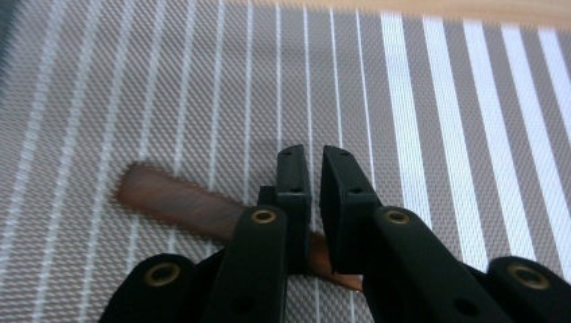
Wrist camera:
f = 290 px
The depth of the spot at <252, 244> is 6.2 centimeters.
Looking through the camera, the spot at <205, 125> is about 11.5 centimeters away.
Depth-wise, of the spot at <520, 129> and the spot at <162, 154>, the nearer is the spot at <162, 154>.
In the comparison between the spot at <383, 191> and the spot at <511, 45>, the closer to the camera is the spot at <383, 191>.
